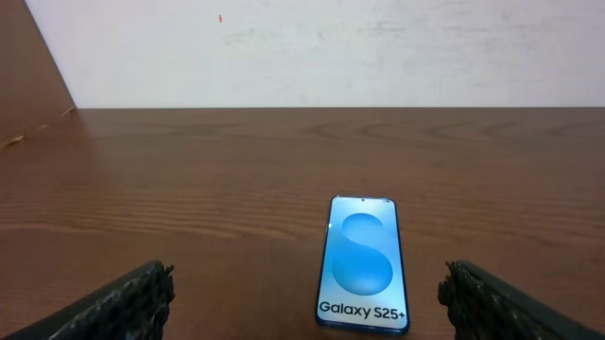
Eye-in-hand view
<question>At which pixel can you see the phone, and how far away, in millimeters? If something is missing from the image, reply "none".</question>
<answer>362,263, 285mm</answer>
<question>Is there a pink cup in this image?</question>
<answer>No.</answer>
